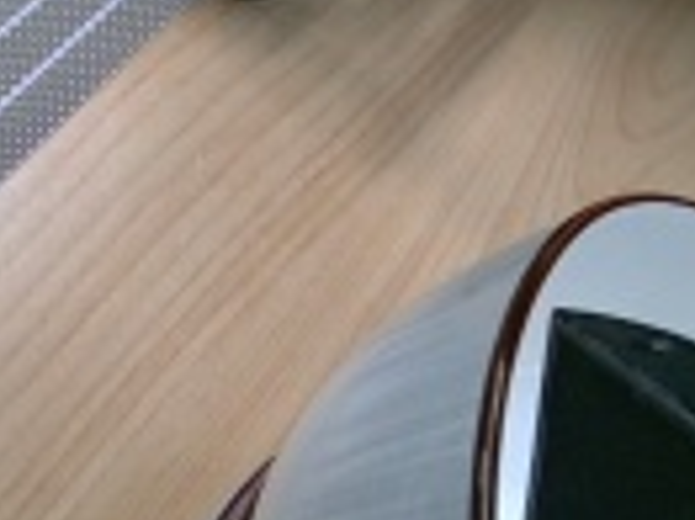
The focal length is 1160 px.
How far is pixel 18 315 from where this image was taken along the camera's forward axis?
0.23m

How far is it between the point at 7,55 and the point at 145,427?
0.09 meters

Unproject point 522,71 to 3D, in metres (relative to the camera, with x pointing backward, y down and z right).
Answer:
(-0.330, -0.050, 0.044)

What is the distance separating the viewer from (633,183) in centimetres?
33.3

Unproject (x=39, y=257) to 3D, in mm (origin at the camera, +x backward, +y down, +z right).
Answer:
(-243, -1, -66)

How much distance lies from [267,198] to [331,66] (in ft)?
0.15

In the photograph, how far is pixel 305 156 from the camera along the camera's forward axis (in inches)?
11.26

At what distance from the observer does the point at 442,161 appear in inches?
12.01

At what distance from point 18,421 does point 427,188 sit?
0.12m

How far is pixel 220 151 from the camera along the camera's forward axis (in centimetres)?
27.5

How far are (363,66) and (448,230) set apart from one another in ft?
0.16

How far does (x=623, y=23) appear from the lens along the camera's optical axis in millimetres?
356

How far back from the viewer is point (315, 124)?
292mm

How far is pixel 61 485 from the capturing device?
0.23m

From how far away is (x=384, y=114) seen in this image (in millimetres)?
303

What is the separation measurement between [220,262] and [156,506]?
5.9 cm

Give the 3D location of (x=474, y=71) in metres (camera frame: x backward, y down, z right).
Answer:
(-0.322, -0.049, 0.031)
